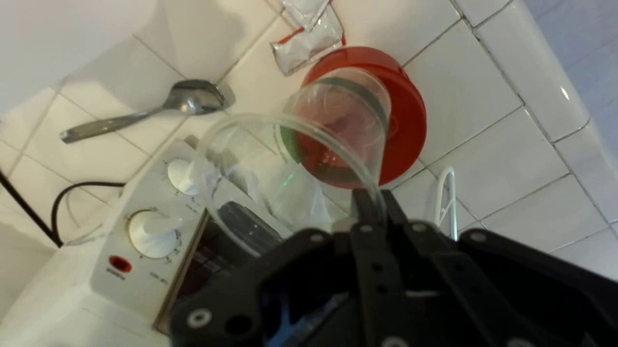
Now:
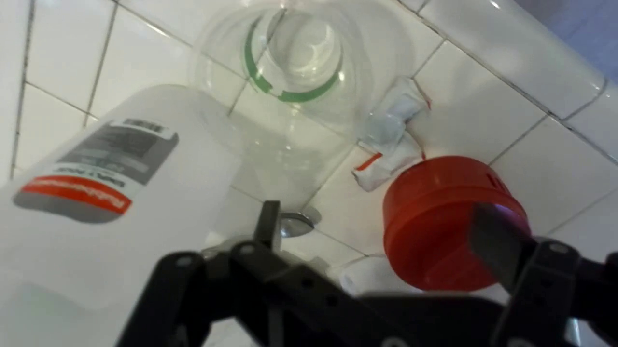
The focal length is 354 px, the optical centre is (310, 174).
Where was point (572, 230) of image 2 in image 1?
[464, 153]
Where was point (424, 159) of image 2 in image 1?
[344, 44]
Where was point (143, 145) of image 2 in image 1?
out of view
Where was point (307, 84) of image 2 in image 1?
out of view
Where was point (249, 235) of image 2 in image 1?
[156, 108]
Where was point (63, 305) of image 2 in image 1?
out of view
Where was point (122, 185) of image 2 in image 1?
out of view
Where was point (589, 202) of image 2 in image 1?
[482, 125]
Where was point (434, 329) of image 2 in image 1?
on the gripper
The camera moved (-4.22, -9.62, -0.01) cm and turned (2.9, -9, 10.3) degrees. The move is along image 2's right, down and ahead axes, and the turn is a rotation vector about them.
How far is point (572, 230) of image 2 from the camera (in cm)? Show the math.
In image 1: (464, 153)
Lens distortion: small
Corrected for the turn = (464, 153) rotated by (-2.9, 9, -10.3) degrees = (529, 135)
Shift in y = 135 - 230 = -95 px
Pixels from centre = 135 - 174 = -39 px
Depth = (focal length * move down - pixels from centre * move ahead) / shift = (354 * (-9.62) - (-39) * (-0.01)) / (-95) = (-3405.48 - 0.39) / (-95) = -3405.87 / (-95) = 35.9 cm
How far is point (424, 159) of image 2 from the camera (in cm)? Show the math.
In image 1: (344, 44)
Lens distortion: small
Corrected for the turn = (344, 44) rotated by (-2.9, 9, -10.3) degrees = (377, 52)
Shift in y = 52 - 159 = -107 px
Pixels from centre = 52 - 174 = -122 px
Depth = (focal length * move down - pixels from centre * move ahead) / shift = (354 * (-9.62) - (-122) * (-0.01)) / (-107) = (-3405.48 - 1.22) / (-107) = -3406.7 / (-107) = 31.8 cm
